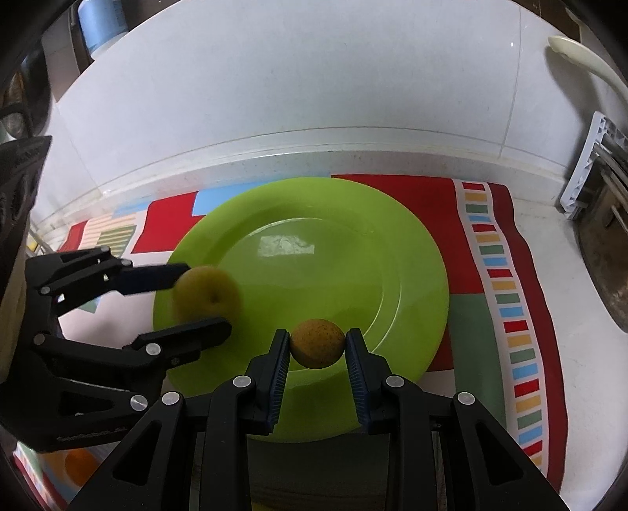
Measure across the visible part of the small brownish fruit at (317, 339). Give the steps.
Physical span ≈ 2.4 cm
Edge pixels: (317, 318), (317, 368)
Span in pixels = 368 − 318 = 50 px
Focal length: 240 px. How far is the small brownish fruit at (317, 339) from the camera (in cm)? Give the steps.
Depth = focal length × physical span / span in pixels = 240 × 2.4 / 50 = 11.5 cm
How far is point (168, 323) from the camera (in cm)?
15.2
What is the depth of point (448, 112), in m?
0.177
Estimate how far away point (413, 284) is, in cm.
15.3
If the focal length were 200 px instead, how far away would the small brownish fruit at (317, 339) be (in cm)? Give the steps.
Depth = focal length × physical span / span in pixels = 200 × 2.4 / 50 = 9.6 cm
